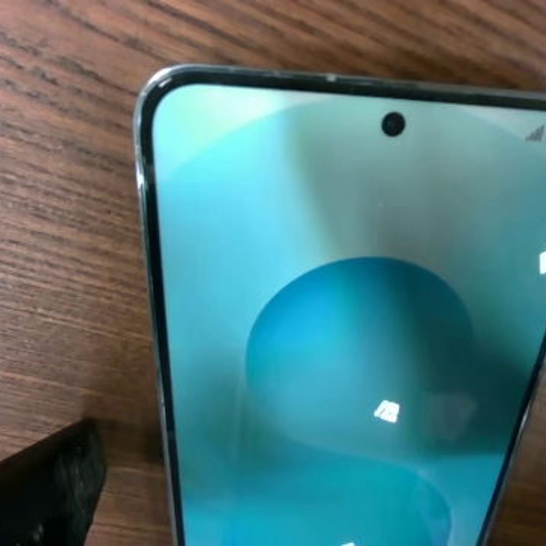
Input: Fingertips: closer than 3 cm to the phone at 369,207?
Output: no
